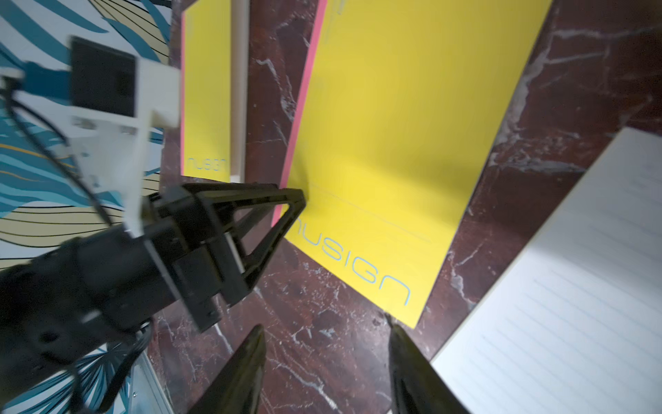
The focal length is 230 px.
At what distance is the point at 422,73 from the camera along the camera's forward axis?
0.476ft

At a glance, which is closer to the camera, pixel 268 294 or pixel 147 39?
pixel 268 294

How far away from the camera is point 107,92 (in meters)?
0.115

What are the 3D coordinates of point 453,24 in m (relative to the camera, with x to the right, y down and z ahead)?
(0.074, -0.097, 0.134)

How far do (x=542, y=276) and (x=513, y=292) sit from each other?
1.5 cm

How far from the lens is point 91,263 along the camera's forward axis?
0.395 feet

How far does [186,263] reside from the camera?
0.119m

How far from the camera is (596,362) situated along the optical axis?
0.346ft

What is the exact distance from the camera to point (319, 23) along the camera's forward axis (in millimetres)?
190

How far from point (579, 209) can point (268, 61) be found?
0.254 meters

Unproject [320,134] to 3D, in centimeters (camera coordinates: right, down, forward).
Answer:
(-0.4, -5.4, 19.4)

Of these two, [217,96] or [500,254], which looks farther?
[217,96]

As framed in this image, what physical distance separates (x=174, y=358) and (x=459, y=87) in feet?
1.779

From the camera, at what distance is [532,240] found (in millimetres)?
118

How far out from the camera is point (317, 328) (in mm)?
208

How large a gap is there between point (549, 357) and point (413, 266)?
0.073 m

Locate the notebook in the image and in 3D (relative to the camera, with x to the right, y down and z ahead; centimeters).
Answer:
[393, 125], at (4.6, -4.9, 15.7)

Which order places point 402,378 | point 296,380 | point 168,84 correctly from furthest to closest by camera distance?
point 296,380
point 168,84
point 402,378
